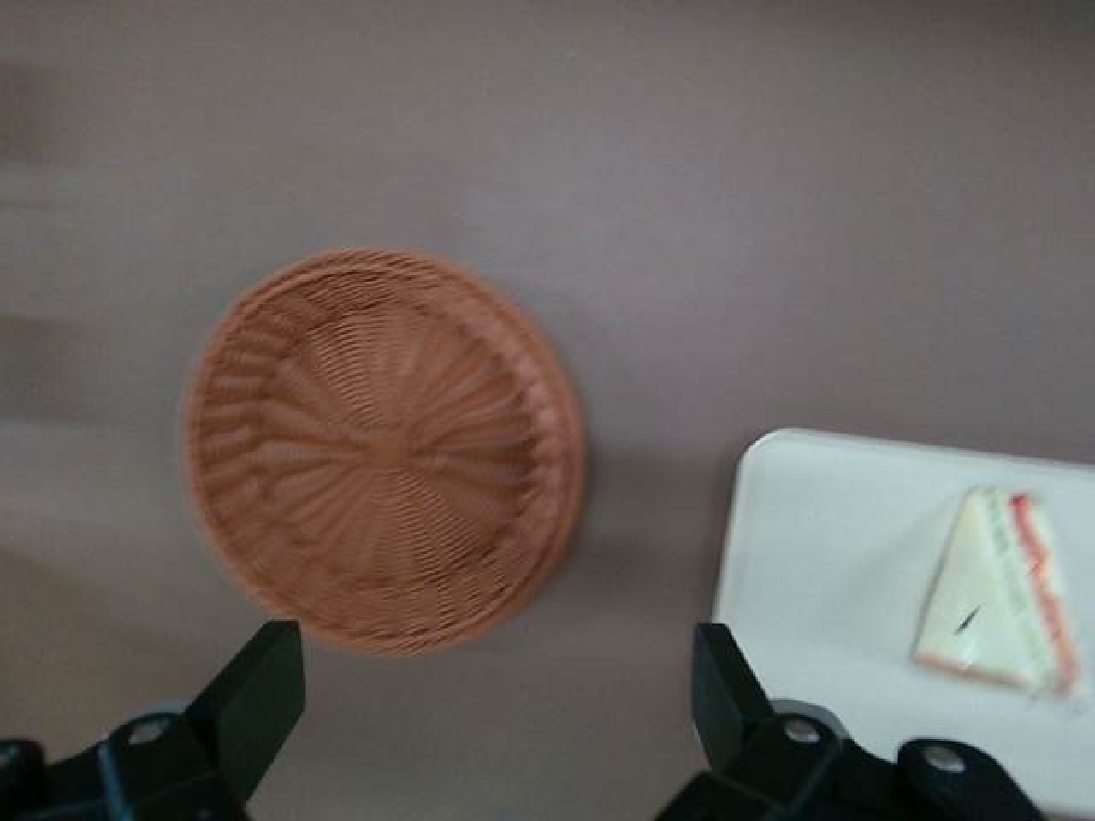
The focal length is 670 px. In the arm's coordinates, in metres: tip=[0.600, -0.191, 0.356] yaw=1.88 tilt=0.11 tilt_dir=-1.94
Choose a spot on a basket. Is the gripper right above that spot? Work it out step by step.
Basket: at (385, 450)
Spot straight below the gripper: (569, 454)
Offset right in the picture: about -0.144 m
Offset up in the picture: about -0.004 m
Picture right, in the arm's axes = (cos(yaw), sin(yaw)) = (cos(1.88), sin(1.88)) = (-0.304, 0.953)
Picture up, in the arm's axes = (-sin(yaw), cos(yaw)) = (-0.953, -0.304)
Move = offset right * picture right + offset up * picture up = -0.144 * (-0.304, 0.953) + (-0.004) * (-0.953, -0.304) = (0.048, -0.136) m
Target = tip + move = (0.600, -0.191) + (0.048, -0.136) = (0.648, -0.327) m
Distance to move = sqrt(0.048^2 + (-0.136)^2) = 0.144 m
Lined up (within 0.02 m)? 0.144 >= 0.02, so no
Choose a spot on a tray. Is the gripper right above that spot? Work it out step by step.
Tray: at (820, 565)
Spot straight below the gripper: (569, 454)
Offset right in the picture: about 0.187 m
Offset up in the picture: about -0.093 m
Picture right, in the arm's axes = (cos(yaw), sin(yaw)) = (cos(1.88), sin(1.88)) = (-0.304, 0.953)
Picture up, in the arm's axes = (-sin(yaw), cos(yaw)) = (-0.953, -0.304)
Move = offset right * picture right + offset up * picture up = 0.187 * (-0.304, 0.953) + (-0.093) * (-0.953, -0.304) = (0.032, 0.206) m
Target = tip + move = (0.600, -0.191) + (0.032, 0.206) = (0.632, 0.015) m
Distance to move = sqrt(0.032^2 + 0.206^2) = 0.208 m
Lined up (within 0.02 m)? 0.208 >= 0.02, so no
